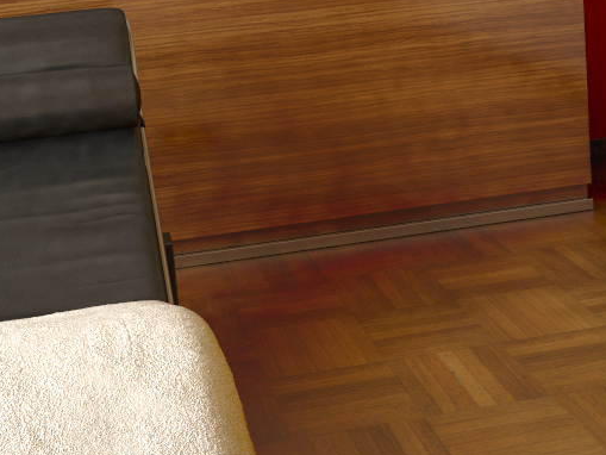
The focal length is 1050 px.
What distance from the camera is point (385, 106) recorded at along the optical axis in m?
3.00

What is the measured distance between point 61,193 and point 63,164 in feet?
0.26

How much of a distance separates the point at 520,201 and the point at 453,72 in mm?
464

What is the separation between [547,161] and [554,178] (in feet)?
0.19

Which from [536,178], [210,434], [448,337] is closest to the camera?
[210,434]

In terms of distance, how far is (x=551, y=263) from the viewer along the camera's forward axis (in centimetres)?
286

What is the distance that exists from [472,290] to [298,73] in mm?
748

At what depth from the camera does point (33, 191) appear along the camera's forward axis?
2.05m

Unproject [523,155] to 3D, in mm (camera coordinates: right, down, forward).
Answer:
(646, -213, 3140)

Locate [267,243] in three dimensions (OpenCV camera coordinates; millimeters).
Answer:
(-103, 44, 3062)

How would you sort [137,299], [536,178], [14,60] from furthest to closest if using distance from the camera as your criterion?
[536,178] → [14,60] → [137,299]

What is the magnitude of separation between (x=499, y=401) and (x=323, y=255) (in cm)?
96

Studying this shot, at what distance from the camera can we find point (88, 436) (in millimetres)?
1143

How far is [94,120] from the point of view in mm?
2083

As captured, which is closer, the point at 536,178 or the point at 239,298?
the point at 239,298

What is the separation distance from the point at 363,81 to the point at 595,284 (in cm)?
81

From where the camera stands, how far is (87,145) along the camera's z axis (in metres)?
2.14

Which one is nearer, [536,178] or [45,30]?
[45,30]

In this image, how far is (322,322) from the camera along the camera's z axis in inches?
102

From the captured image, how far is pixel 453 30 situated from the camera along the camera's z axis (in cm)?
298

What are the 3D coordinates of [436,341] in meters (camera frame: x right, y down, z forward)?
(0.30, 0.25, 2.45)

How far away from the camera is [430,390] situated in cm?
224

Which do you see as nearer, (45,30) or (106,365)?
(106,365)
